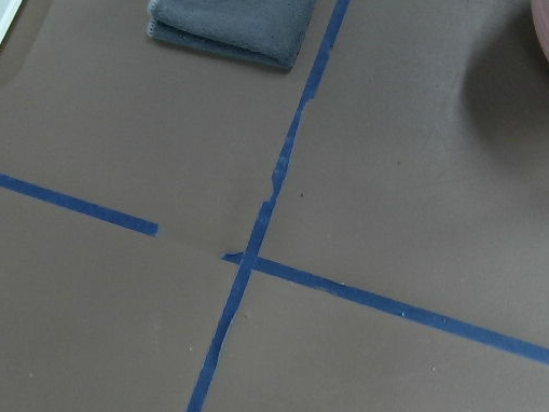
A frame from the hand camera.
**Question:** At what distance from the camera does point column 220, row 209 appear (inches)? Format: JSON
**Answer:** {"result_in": 14.4}

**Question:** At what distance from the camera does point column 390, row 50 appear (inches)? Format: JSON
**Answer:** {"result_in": 14.9}

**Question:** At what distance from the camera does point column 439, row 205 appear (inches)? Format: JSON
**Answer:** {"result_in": 13.6}

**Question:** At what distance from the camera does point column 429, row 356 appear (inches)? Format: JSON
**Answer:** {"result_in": 12.7}

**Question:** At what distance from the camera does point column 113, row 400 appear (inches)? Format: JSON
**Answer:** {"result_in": 13.5}

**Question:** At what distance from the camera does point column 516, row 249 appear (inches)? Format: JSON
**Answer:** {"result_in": 13.0}

